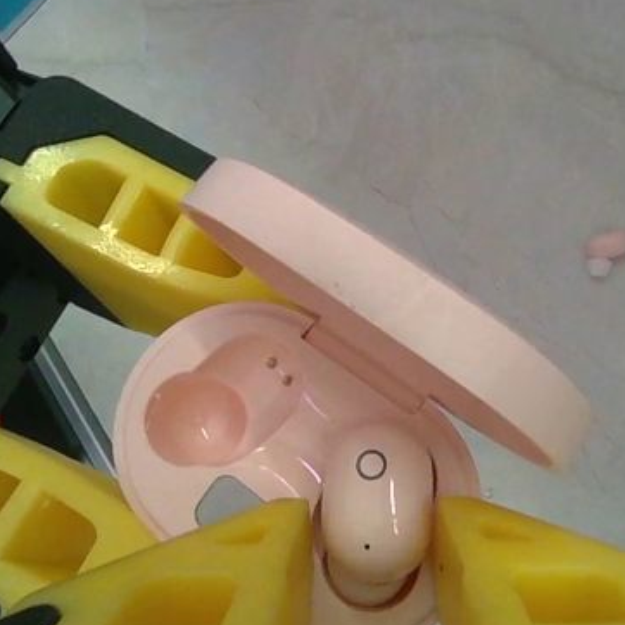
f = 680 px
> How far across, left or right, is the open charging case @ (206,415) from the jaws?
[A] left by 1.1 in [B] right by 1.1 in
[A]
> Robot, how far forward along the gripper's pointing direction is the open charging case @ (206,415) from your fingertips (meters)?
0.021 m
